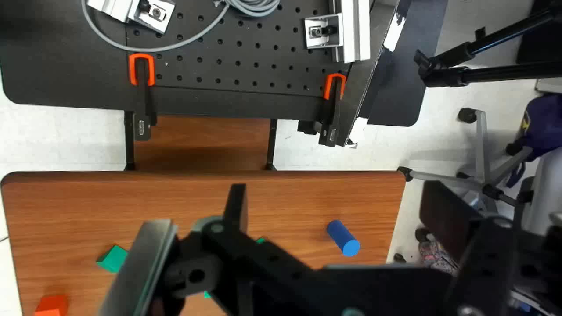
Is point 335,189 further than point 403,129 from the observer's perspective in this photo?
No

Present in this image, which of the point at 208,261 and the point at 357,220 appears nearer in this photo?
the point at 208,261

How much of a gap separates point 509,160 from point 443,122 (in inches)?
15.00

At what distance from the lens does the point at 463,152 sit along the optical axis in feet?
5.040

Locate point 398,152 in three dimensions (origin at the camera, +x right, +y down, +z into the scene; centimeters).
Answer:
(52.3, -3.0, 143.8)

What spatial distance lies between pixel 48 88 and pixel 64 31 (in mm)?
73

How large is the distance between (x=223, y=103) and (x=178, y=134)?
1.706 ft

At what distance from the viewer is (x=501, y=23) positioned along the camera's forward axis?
1233mm

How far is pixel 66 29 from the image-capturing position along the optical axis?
0.383 metres

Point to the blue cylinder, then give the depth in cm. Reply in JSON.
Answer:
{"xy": [344, 239], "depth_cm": 50.7}

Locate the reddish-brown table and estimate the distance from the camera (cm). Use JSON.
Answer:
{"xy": [307, 197], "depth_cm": 52.3}

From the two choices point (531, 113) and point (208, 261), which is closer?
point (208, 261)

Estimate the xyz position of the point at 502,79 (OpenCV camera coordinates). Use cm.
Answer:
(25.0, -9.1, 36.5)

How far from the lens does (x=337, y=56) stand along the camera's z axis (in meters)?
0.459

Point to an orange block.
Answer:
(52, 305)

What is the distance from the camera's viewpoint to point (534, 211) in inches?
40.01

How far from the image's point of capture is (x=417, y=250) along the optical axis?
5.448ft

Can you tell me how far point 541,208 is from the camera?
1.005m

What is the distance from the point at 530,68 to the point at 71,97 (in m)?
0.533

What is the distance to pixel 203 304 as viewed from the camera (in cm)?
54.1
